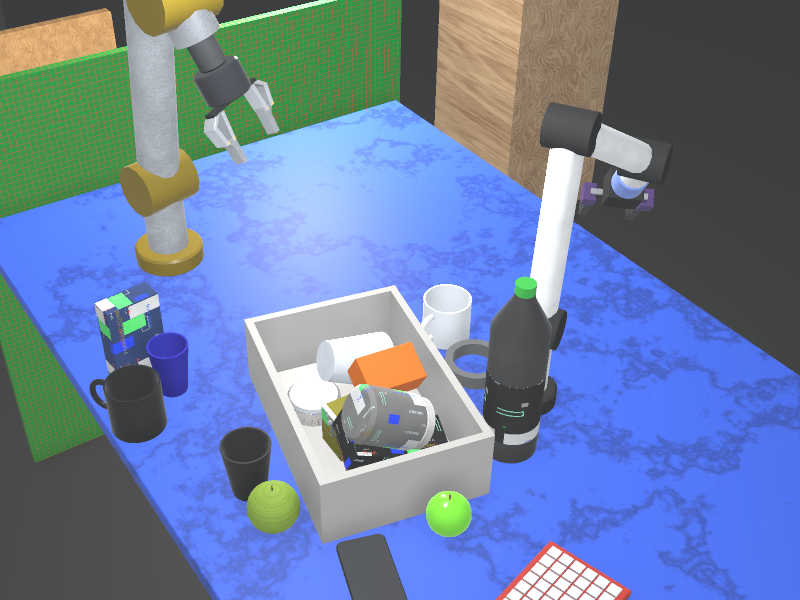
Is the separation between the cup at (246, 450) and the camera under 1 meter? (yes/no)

No

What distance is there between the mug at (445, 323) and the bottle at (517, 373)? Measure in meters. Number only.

0.31

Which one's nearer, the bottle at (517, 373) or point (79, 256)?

bottle at (517, 373)

